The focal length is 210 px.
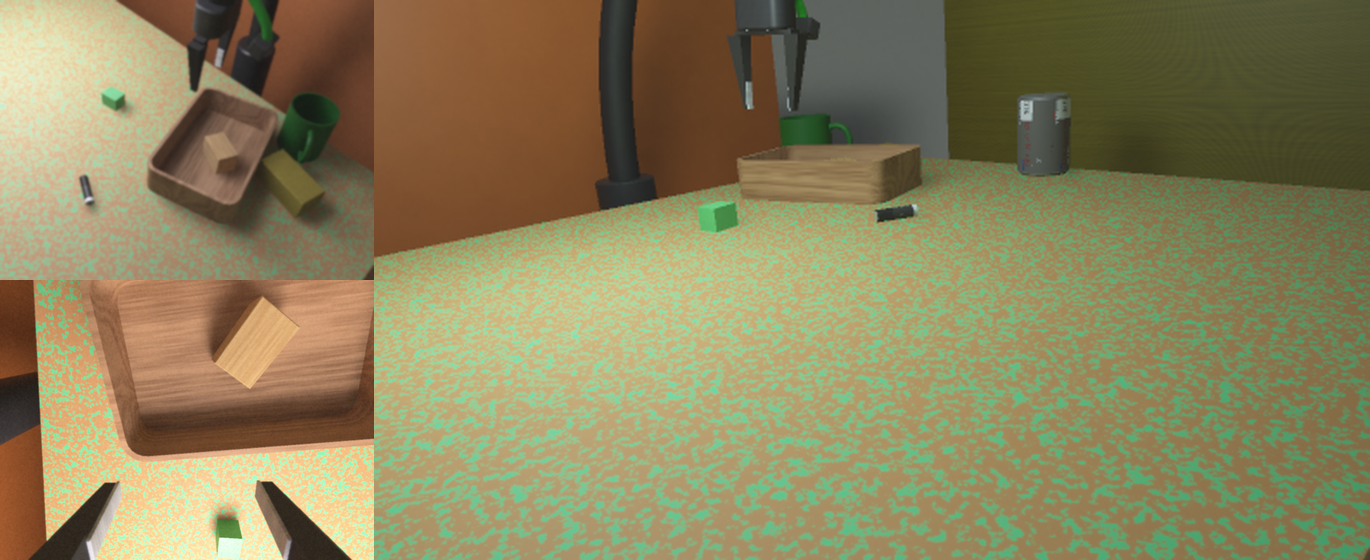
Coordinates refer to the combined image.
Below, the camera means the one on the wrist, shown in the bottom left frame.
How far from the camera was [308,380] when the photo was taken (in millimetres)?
198

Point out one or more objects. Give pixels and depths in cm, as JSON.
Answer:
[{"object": "bin", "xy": [207, 403], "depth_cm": 21.1}, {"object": "block", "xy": [255, 341], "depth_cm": 15.2}]

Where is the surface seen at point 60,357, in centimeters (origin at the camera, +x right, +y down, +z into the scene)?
(-12.6, -6.2, 20.4)

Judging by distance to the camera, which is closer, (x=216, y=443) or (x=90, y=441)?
(x=216, y=443)

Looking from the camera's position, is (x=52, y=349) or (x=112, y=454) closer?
(x=52, y=349)

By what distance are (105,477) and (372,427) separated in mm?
278

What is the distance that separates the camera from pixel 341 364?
191 mm

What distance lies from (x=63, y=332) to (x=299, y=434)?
239mm

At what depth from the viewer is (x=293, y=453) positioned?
0.231 meters

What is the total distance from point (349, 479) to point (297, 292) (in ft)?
0.696

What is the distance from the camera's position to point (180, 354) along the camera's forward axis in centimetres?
19.5

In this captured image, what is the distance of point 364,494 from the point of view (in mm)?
246

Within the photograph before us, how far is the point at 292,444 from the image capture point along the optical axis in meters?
0.168

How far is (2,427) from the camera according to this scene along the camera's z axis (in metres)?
0.272

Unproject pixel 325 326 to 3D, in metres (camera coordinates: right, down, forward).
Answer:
(0.121, -0.082, 0.181)

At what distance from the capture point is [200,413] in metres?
0.215

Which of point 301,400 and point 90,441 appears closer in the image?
point 301,400

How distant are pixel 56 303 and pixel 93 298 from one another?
0.252ft
